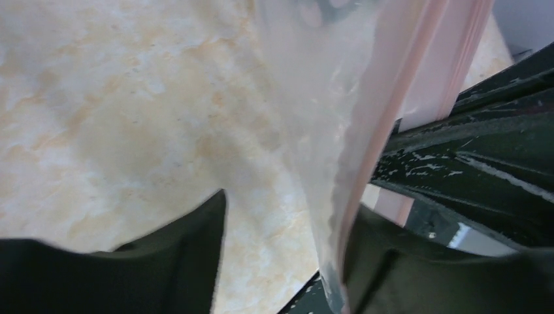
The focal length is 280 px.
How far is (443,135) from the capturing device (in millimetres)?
91

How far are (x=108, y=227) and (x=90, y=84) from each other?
11.7 cm

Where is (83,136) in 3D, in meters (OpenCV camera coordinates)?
(-0.158, -0.016, 0.222)

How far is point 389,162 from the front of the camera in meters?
0.104

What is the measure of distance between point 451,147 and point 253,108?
0.714 feet

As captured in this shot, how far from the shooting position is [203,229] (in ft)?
0.322

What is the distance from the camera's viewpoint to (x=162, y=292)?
2.60 inches

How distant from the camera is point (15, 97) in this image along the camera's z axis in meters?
0.206

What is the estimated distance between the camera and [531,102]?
0.082 meters

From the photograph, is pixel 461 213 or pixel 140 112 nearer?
pixel 461 213

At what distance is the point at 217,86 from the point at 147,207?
0.127 metres

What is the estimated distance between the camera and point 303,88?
1.030ft

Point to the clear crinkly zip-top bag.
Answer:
(314, 104)

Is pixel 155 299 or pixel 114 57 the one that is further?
pixel 114 57

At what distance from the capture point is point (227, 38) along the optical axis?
281 millimetres

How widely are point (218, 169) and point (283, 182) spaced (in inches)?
2.73

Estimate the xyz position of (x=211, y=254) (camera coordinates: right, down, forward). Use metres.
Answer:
(-0.028, 0.039, 0.112)

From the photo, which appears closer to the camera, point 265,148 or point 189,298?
point 189,298
